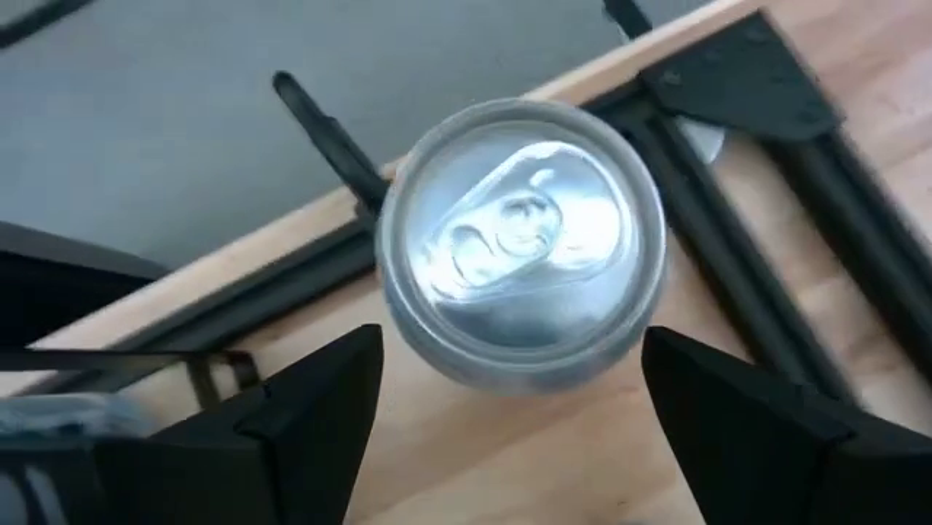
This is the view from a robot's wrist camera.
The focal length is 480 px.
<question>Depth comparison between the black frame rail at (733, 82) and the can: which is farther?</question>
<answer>Farther: the black frame rail</answer>
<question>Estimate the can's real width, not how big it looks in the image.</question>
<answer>My estimate is 6.6 cm.</answer>
